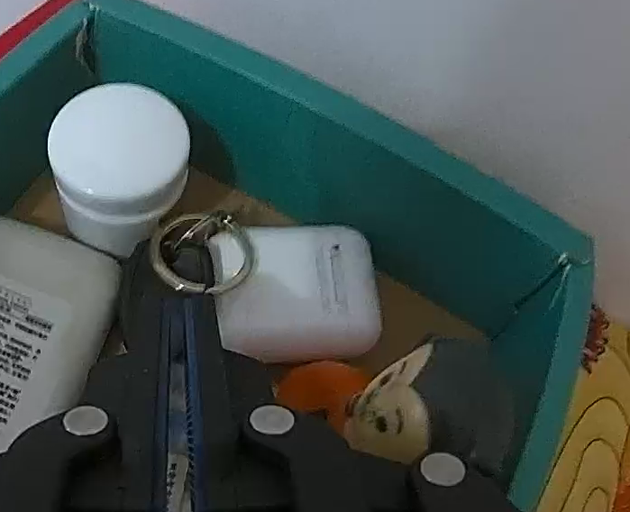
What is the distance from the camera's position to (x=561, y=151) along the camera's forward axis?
0.573ft

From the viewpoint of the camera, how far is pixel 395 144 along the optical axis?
0.160 m

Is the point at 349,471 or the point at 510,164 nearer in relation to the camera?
the point at 349,471

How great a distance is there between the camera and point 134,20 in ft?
0.531

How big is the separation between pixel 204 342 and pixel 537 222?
10.6 cm

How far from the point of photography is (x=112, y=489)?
6.9 centimetres

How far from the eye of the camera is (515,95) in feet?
0.547

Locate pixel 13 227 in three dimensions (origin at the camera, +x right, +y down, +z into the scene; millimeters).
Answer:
(-93, -7, 154)

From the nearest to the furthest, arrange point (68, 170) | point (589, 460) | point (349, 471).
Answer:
1. point (349, 471)
2. point (68, 170)
3. point (589, 460)

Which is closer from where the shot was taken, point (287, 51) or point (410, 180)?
point (410, 180)

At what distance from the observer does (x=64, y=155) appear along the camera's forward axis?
141 mm

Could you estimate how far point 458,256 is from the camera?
0.172 meters

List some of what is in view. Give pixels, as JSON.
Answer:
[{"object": "ring", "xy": [192, 262]}]

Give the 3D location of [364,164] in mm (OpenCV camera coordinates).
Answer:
(15, -27, 167)

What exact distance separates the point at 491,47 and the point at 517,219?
52 millimetres

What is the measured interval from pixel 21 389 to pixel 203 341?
0.075m

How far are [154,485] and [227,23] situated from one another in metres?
0.177

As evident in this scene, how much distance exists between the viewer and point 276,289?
161 mm
